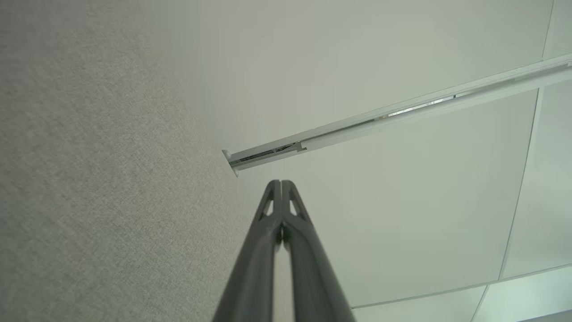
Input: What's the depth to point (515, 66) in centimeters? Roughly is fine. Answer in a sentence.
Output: The distance from the camera to point (515, 66) is 64 centimetres.
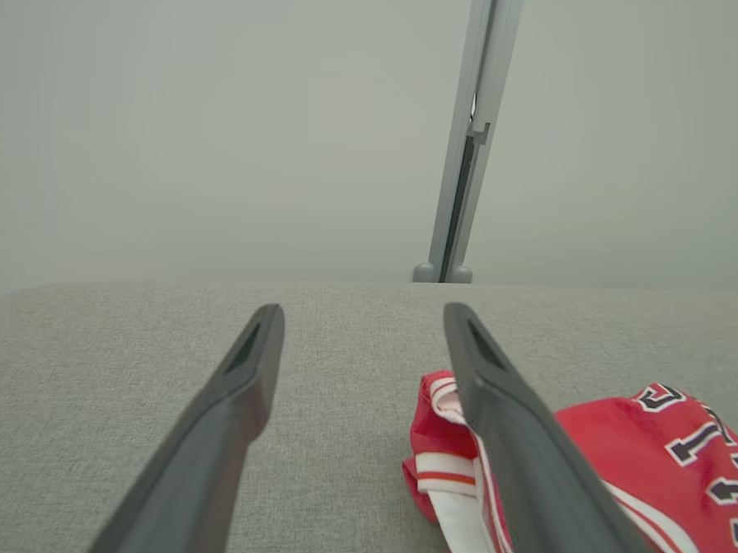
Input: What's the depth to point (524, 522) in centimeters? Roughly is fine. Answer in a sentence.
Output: The distance from the camera to point (524, 522) is 6 centimetres.
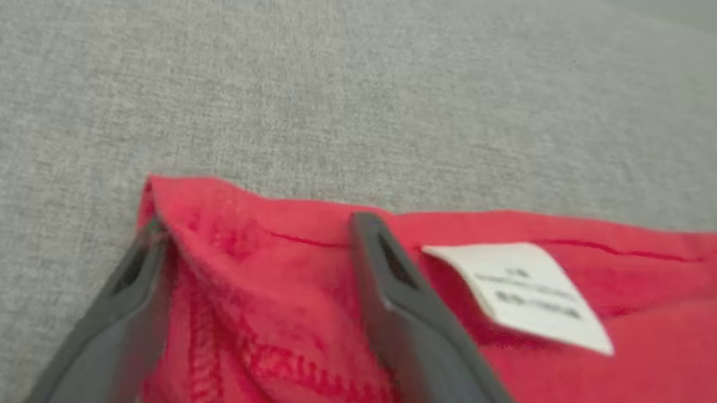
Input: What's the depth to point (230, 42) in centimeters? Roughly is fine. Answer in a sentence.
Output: The distance from the camera to point (230, 42) is 14 centimetres.
